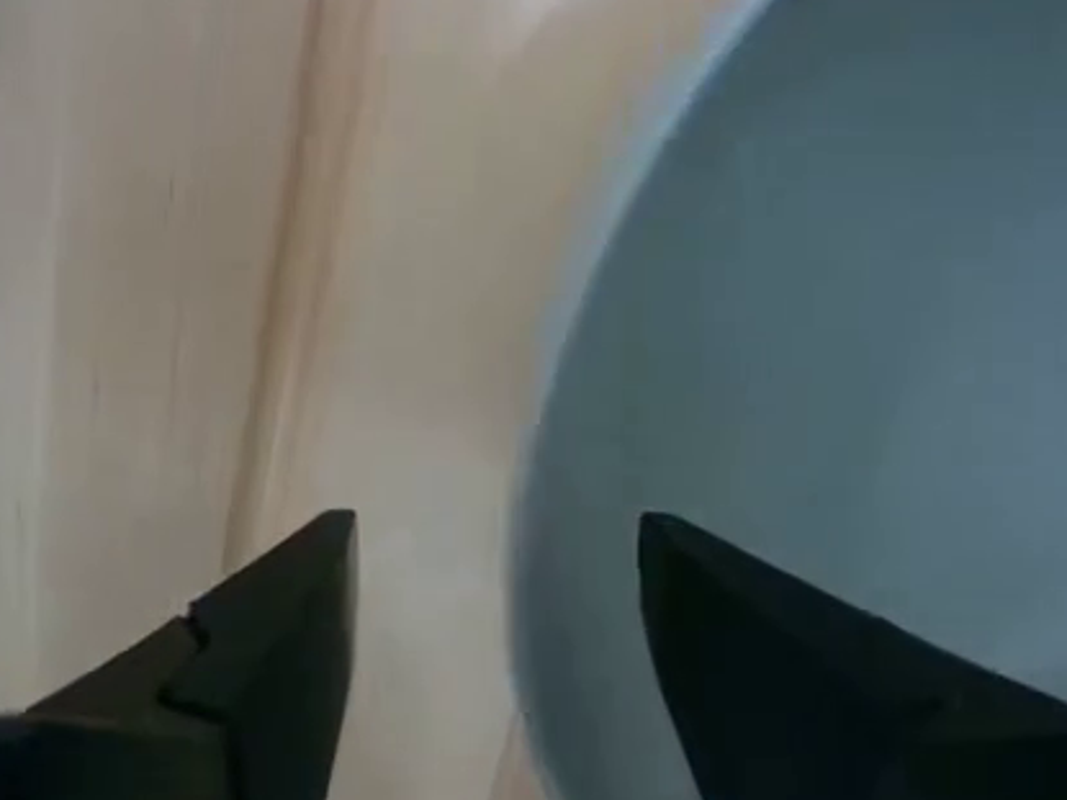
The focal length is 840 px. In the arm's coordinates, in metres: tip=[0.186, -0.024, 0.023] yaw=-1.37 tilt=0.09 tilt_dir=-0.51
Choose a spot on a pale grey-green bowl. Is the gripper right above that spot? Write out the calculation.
Pale grey-green bowl: at (932, 317)
Where the gripper would land: (463, 433)
Gap right in the image ≈ 0.084 m
Gap up in the image ≈ 0.023 m
Image right, in the arm's axes = (cos(yaw), sin(yaw)) = (cos(-1.37), sin(-1.37)) = (0.199, -0.980)
Image up, in the arm's axes = (-sin(yaw), cos(yaw)) = (0.980, 0.199)
Move = gap right × image right + gap up × image up = 0.084 × (0.199, -0.980) + 0.023 × (0.980, 0.199) = (0.039, -0.078) m
Goal = tip + move = (0.186, -0.024) + (0.039, -0.078) = (0.225, -0.102) m
Distance to move = √(0.039² + (-0.078)²) = 0.087 m
Lined up (within 0.02 m)? 0.087 ≥ 0.02, so no
